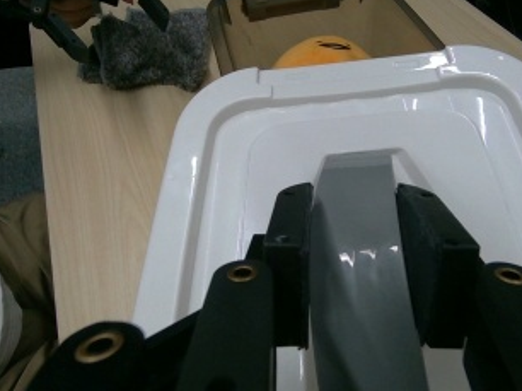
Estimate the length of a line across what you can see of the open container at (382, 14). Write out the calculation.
Actual size ≈ 16.8 cm
Opposite edges: (210, 32), (414, 10)
Size in the image = √((414 - 210)² + (32 - 10)²) = 205 px
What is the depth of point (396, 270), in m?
0.082
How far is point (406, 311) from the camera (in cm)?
7.7
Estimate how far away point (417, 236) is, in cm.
8.2
